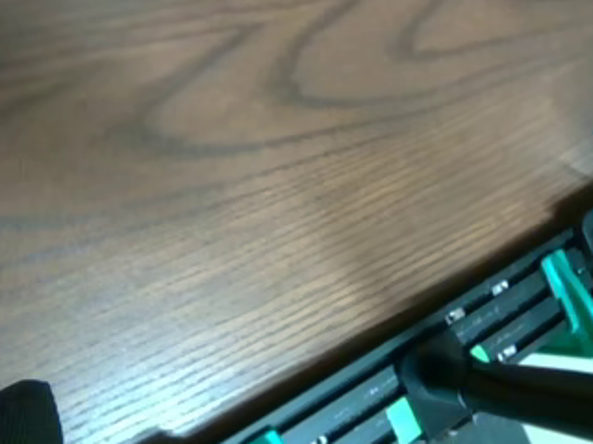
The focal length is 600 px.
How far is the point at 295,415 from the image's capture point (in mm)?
329

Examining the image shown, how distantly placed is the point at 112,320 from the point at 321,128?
167mm

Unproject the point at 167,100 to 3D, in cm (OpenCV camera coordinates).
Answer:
(-7.2, -6.9, 34.2)

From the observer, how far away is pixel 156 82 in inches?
13.44

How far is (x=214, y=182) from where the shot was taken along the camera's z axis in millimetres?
347

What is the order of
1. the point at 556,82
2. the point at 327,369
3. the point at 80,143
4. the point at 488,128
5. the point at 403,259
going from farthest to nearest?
the point at 556,82 → the point at 488,128 → the point at 403,259 → the point at 327,369 → the point at 80,143

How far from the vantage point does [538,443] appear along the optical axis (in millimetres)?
406

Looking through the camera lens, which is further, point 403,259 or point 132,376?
point 403,259

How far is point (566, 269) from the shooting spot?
1.324 ft

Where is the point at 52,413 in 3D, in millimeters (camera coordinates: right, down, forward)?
(-39, 30, 98)

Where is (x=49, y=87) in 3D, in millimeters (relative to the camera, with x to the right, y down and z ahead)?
(-129, -71, 320)

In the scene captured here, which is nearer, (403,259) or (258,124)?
(258,124)

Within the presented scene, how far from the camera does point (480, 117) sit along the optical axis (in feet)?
1.39

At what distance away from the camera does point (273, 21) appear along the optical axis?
1.223 feet

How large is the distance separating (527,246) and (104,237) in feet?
0.94

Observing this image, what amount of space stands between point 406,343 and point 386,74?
176 mm

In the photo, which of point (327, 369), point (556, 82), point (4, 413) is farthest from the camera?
point (556, 82)

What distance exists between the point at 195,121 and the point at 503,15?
0.26 m

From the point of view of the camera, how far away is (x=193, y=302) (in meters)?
0.33

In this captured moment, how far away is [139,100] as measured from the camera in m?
0.34

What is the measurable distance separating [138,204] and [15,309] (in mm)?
79

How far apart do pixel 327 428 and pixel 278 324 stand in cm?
6.3

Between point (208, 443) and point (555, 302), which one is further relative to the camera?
point (555, 302)
